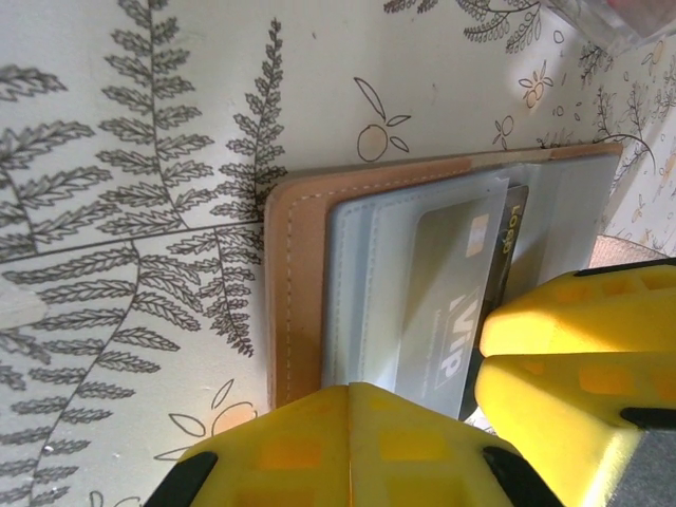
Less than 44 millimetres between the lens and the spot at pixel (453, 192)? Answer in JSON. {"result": false}
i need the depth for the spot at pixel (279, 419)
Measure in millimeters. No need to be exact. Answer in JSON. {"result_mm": 74}
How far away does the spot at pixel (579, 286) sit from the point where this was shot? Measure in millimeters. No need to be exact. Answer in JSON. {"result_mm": 130}
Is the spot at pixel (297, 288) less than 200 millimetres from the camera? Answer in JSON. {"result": true}
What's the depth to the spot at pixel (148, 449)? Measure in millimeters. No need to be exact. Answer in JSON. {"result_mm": 77}
